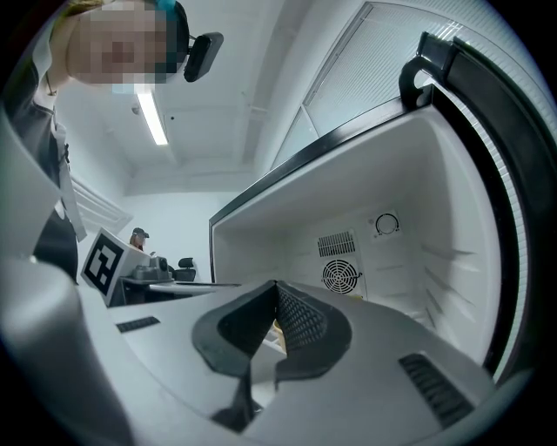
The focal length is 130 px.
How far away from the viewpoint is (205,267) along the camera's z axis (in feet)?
6.848

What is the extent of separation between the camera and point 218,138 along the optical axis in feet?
7.568

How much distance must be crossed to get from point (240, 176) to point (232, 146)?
689 millimetres

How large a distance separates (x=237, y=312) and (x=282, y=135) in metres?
1.799

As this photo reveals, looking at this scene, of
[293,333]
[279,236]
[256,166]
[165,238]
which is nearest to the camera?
[293,333]

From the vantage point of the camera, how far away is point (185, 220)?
2.222 m

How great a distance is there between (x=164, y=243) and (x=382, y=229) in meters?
2.971

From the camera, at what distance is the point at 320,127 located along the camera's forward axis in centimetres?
88.6

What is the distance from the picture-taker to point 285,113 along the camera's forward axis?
4.489ft

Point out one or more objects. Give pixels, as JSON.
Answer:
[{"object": "container", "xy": [278, 330]}]

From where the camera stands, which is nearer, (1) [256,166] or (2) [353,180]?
(2) [353,180]

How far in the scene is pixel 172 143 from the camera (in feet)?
6.319

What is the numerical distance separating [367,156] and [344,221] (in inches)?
8.25

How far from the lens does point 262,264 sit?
1.123ft

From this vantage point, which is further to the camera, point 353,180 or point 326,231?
point 326,231

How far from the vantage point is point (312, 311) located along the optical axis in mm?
68

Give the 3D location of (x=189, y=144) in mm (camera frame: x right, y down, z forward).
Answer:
(-1873, -1544, 2197)

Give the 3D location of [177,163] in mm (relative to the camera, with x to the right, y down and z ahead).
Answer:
(-2244, -1210, 2325)
